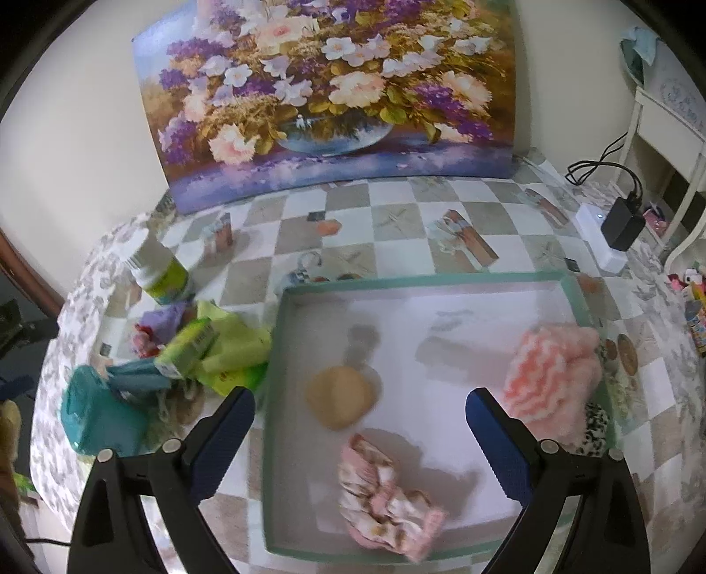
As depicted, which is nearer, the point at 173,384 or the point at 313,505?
the point at 313,505

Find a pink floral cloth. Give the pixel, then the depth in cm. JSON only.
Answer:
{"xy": [388, 495], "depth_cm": 15.3}

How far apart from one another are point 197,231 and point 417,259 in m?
0.351

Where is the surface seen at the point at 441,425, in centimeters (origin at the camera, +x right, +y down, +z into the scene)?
(6.8, 9.2, 19.8)

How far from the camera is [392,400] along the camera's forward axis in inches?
8.42

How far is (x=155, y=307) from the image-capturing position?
0.306m

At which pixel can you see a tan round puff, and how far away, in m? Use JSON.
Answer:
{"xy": [340, 396], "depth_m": 0.206}

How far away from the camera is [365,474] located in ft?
0.529

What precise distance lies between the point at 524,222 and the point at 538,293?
0.122 metres

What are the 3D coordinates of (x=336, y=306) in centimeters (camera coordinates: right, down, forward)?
(-2.0, -0.5, 26.6)

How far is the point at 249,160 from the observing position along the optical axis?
35.7 centimetres

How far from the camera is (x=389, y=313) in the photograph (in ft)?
0.839

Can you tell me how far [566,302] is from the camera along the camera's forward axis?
8.93 inches

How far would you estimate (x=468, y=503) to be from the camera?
161 mm

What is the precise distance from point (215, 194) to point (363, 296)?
13.46 inches

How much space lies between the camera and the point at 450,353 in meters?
0.229

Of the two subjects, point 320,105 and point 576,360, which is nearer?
point 576,360

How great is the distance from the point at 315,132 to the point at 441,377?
14.26 inches

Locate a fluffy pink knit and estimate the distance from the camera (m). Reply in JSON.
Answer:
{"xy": [556, 375], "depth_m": 0.152}

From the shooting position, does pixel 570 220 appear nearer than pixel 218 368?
No

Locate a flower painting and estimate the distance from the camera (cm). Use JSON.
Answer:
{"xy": [327, 97], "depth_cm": 29.3}
